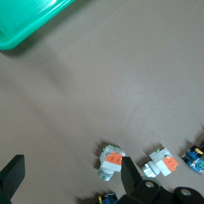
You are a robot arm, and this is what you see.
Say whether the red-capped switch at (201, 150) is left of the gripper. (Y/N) N
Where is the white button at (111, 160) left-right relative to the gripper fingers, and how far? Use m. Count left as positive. -0.061
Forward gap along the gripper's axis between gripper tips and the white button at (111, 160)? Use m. 0.127
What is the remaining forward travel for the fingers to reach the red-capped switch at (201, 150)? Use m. 0.141
